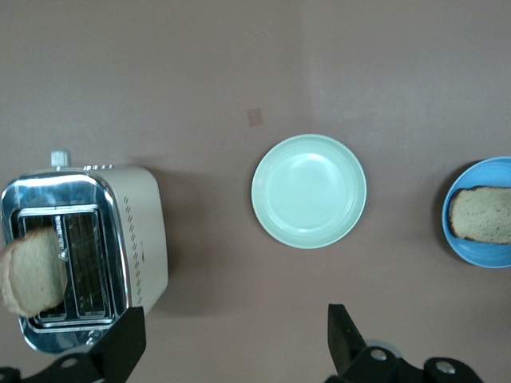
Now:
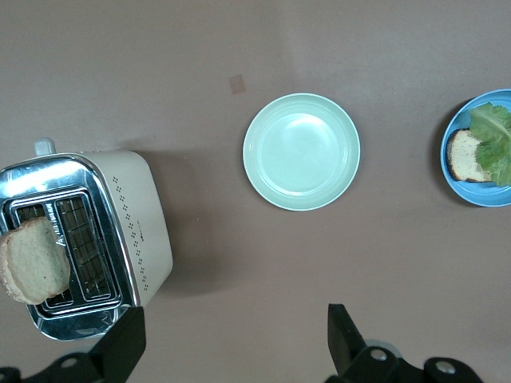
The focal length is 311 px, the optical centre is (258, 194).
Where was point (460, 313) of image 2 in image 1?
hidden
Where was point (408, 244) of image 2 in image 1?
[401, 293]
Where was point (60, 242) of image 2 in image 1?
[62, 255]
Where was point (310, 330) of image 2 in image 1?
[295, 367]
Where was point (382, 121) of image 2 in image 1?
[390, 171]
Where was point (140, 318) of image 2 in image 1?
on the gripper
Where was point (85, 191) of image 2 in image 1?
[95, 209]
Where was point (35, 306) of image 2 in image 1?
[27, 319]
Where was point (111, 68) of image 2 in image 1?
[134, 85]
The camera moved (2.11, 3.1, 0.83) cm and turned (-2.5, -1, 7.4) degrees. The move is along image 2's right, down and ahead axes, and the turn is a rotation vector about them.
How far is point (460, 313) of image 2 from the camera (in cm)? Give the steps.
In image 1: hidden, so can't triangulate
Depth ≈ 59.4 cm
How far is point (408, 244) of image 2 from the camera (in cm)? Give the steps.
In image 1: (401, 293)
Lens distortion: small
With the camera's turn undone = (401, 293) rotated by (2.5, 1, -7.4) degrees = (417, 260)
Parallax in y = 260 − 244 = 16 px
Pixels from centre = 260 − 194 = 66 px
Depth = (focal length × move down − pixels from centre × move ahead) ÷ parallax = (311 × 3.1 − 66 × 0.83) ÷ 16 = (964.1 − 54.78) ÷ 16 = 909.32 ÷ 16 = 56.8 cm
